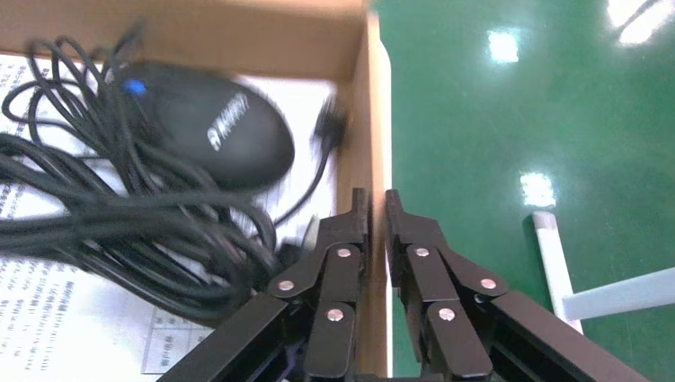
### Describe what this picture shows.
A black gripper's two jaws straddle the edge of an open box holding a mouse, a bundle of black cables and printed paper, with a shiny green floor outside it.

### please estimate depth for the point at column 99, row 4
0.216 meters

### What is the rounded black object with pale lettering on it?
A computer mouse

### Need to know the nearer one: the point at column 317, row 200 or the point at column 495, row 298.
The point at column 495, row 298

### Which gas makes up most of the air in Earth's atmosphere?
Nitrogen

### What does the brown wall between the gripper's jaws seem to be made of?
It seems to be made of cardboard.

